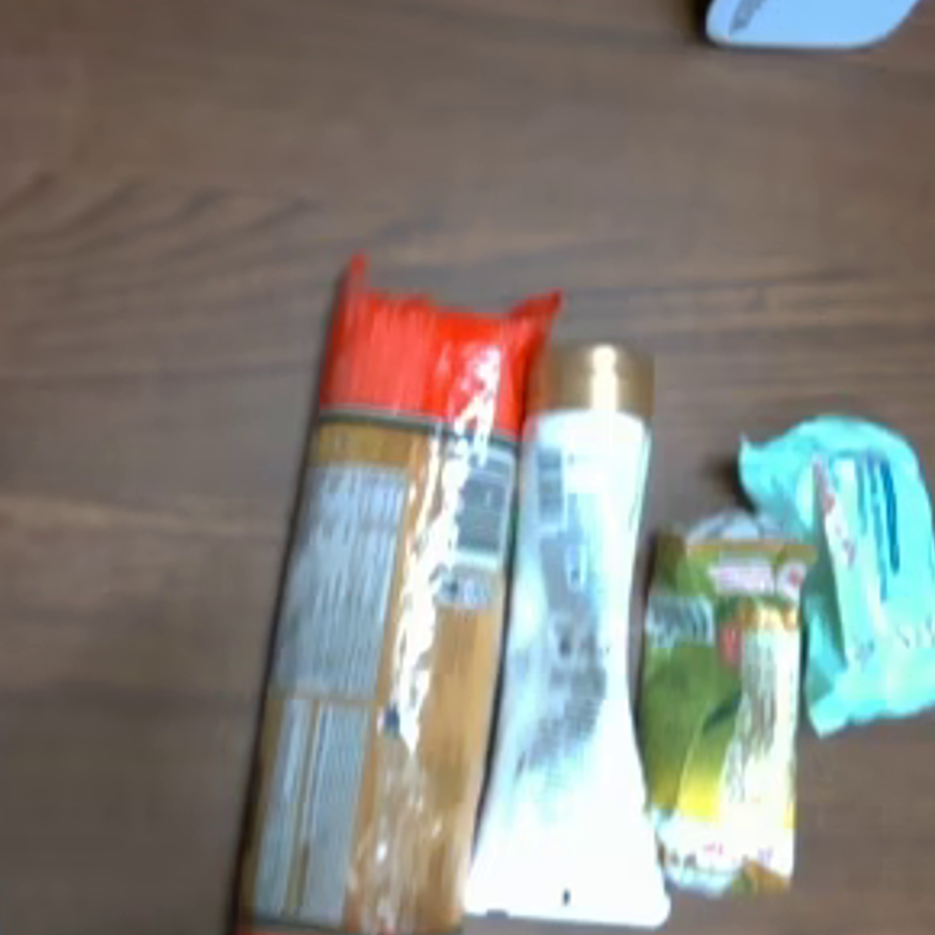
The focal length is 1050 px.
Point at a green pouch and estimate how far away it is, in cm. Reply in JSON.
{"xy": [720, 704], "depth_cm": 37.9}
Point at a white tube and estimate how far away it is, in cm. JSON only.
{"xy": [565, 688], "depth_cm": 37.9}
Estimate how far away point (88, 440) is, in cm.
38.7
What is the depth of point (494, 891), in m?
0.379
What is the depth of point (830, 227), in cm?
45.4
